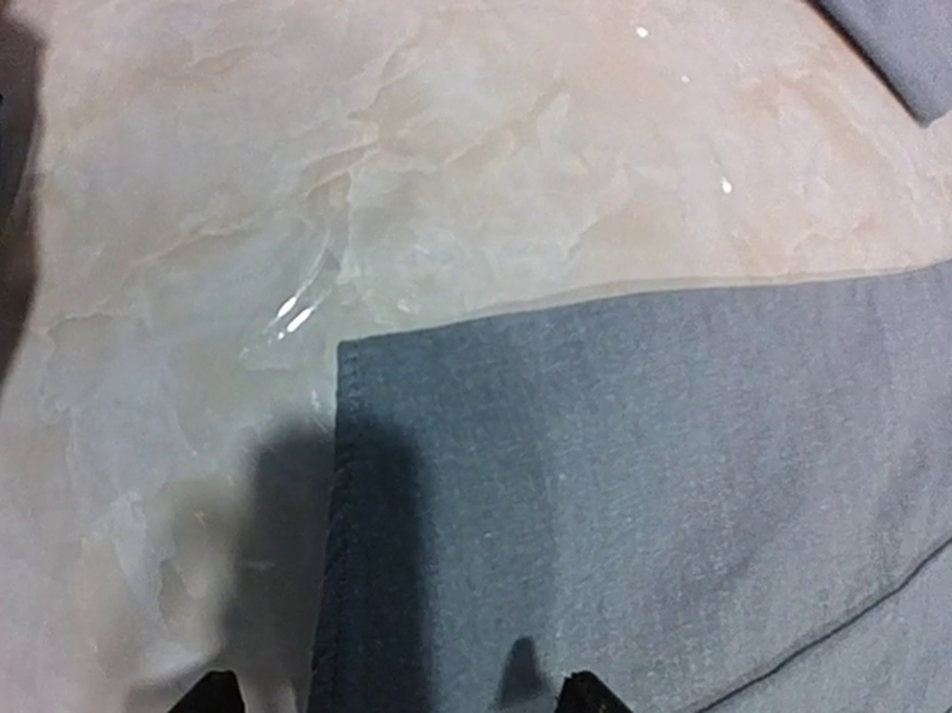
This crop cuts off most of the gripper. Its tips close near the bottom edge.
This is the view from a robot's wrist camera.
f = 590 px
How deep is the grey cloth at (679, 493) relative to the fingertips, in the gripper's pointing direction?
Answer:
2.1 inches
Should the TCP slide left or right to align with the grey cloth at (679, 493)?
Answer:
right
